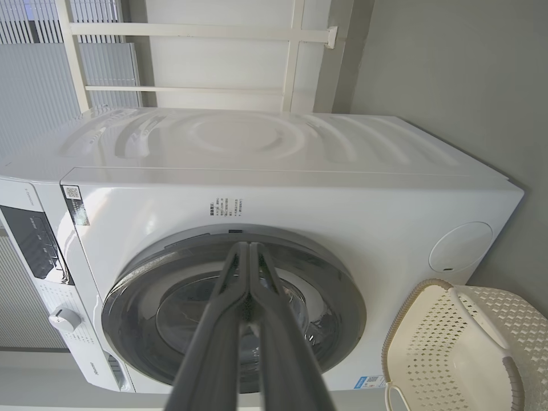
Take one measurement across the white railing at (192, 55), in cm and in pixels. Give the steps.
Physical size ≈ 73.6 cm
Edge pixels: (67, 55), (297, 55)
Size in the image = 297 - 67 = 230 px
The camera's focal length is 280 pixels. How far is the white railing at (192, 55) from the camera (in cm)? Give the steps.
Distance from the camera = focal length * physical size / size in the image = 280 * 73.6 / 230 = 89.6 cm
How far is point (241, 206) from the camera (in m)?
0.373
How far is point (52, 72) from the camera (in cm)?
93.9
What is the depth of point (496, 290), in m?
0.367
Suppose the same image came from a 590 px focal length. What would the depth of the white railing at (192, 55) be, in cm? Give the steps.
Distance from the camera = focal length * physical size / size in the image = 590 * 73.6 / 230 = 188.8 cm
